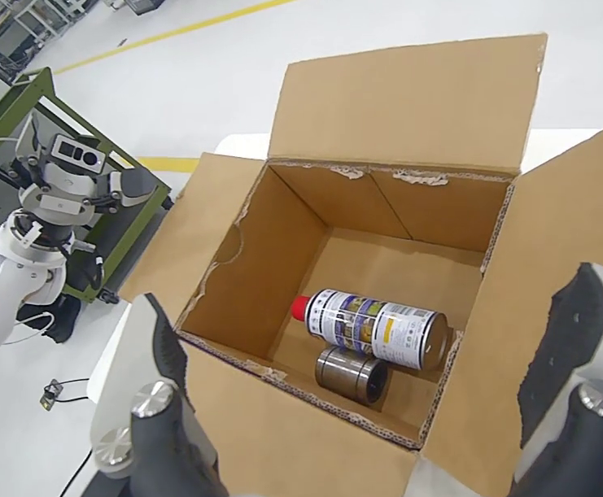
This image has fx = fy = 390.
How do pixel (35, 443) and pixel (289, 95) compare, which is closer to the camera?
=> pixel (289, 95)
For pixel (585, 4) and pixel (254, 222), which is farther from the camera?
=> pixel (585, 4)
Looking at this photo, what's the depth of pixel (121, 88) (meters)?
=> 3.62
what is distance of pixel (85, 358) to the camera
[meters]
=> 1.90
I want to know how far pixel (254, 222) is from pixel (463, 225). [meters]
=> 0.25
